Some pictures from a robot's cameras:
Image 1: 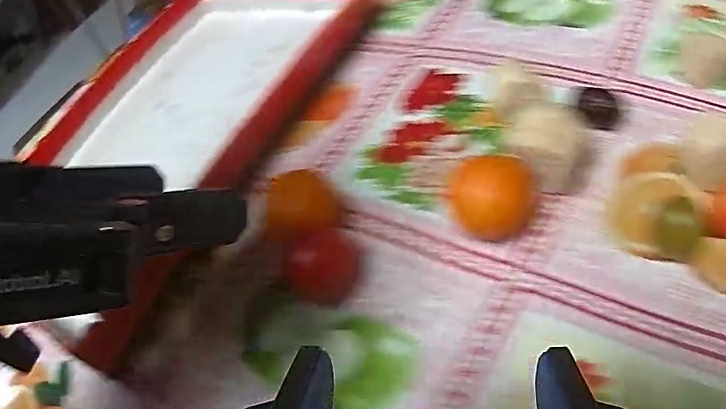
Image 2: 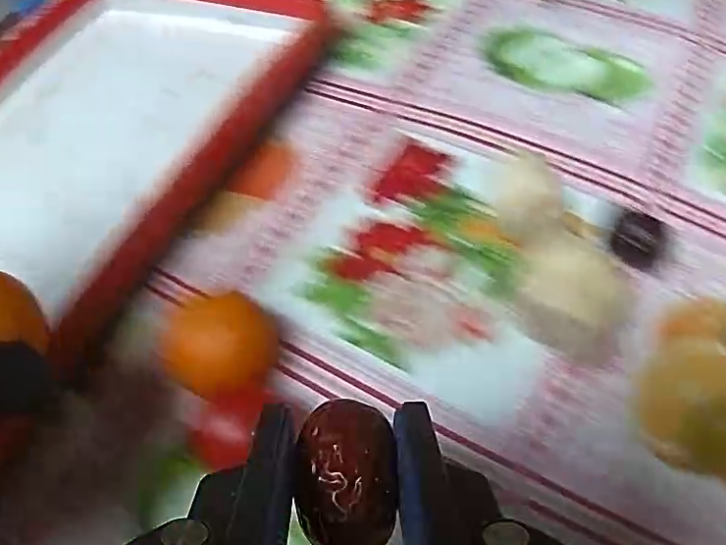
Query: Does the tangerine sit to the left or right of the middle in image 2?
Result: Left
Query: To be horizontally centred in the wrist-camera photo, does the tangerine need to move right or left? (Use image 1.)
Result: Left
